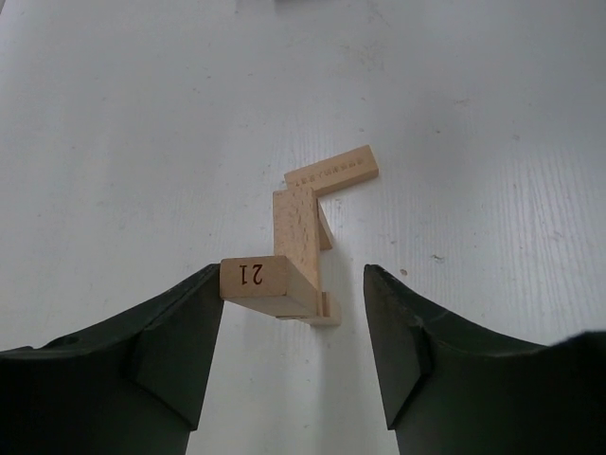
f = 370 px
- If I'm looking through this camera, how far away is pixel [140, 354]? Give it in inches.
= 3
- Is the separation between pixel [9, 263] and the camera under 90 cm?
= Yes.
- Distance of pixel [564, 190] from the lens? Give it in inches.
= 11
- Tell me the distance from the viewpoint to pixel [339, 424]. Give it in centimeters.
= 26
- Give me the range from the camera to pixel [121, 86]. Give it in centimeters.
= 39
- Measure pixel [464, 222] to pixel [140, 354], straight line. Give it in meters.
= 0.26
